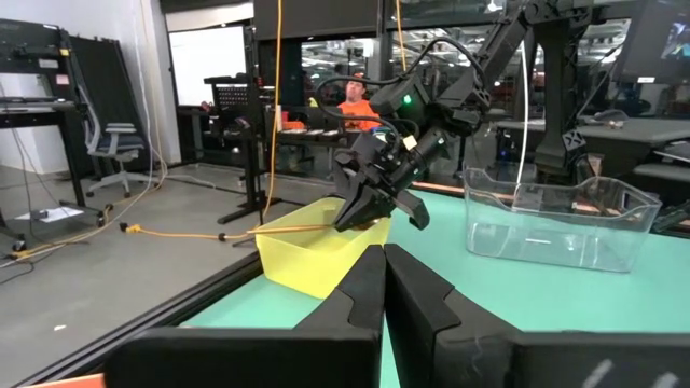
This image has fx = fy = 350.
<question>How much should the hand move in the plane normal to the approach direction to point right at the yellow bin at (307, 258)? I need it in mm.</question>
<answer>59 millimeters to the left / 152 millimeters down.</answer>
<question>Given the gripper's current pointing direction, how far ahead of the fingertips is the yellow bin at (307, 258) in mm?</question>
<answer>About 267 millimeters.</answer>
